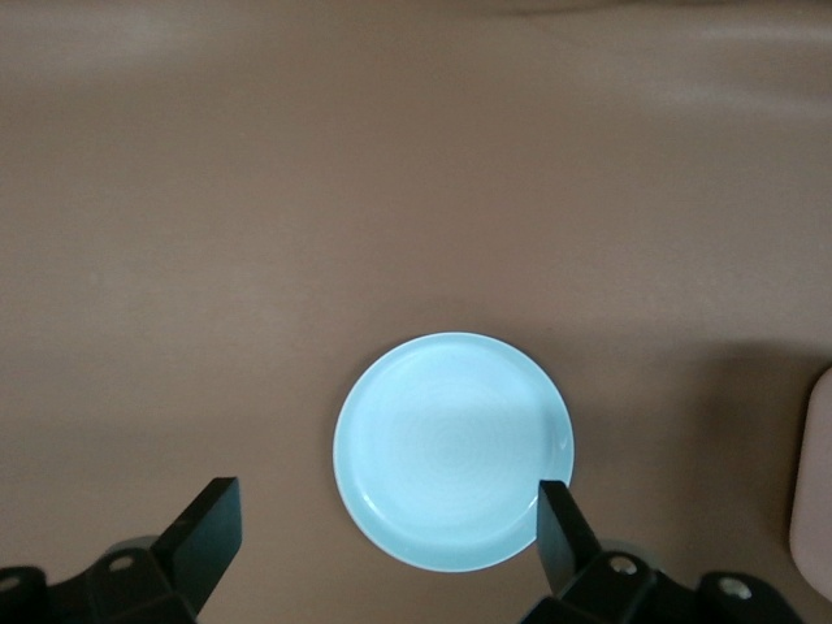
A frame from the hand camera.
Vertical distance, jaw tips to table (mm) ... 243
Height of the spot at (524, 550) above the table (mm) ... 0
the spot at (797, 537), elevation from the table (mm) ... 19
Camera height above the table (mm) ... 408
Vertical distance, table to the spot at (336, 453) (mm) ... 20
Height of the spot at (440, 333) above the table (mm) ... 18
